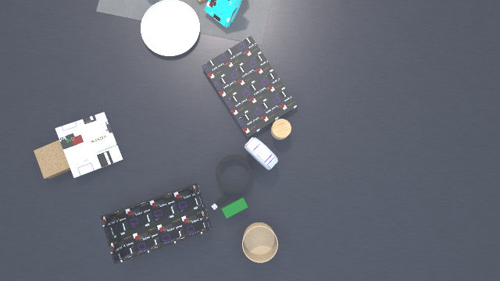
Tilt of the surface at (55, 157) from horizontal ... 0°
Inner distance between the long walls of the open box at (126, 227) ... 10.6 cm
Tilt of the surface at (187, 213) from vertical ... 90°
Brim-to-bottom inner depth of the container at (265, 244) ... 6.4 cm
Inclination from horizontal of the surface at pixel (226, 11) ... 45°
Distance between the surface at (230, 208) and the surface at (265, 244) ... 12.5 cm
